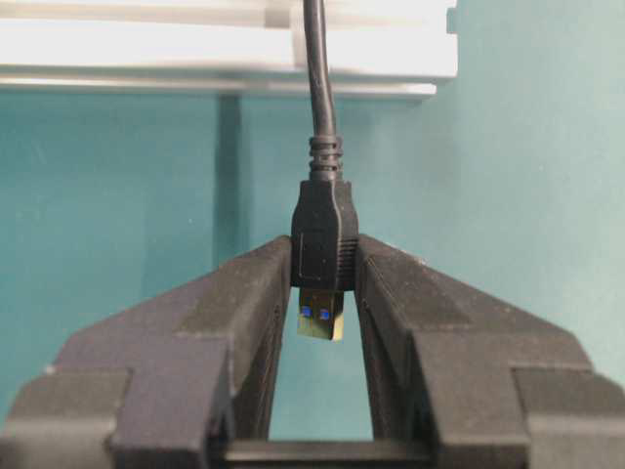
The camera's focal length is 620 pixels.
Question: Need depth of the black plug at (323, 234) from the camera.
A: 0.108 metres B: 0.151 metres
Answer: B

Question: Camera distance of pixel (132, 143)?
A: 0.131 metres B: 0.183 metres
Answer: B

Question: Report the point-to-point distance between pixel (535, 244) and the black plug at (323, 234).
A: 0.082 metres B: 0.040 metres C: 0.020 metres
Answer: A

Question: quick q: pixel (485, 268) under 0.5 metres from the cam?
A: Yes B: No
Answer: A

Question: In this picture, how far from the camera is pixel (344, 43)?
A: 0.561 metres B: 0.299 metres C: 0.085 metres D: 0.160 metres
Answer: D

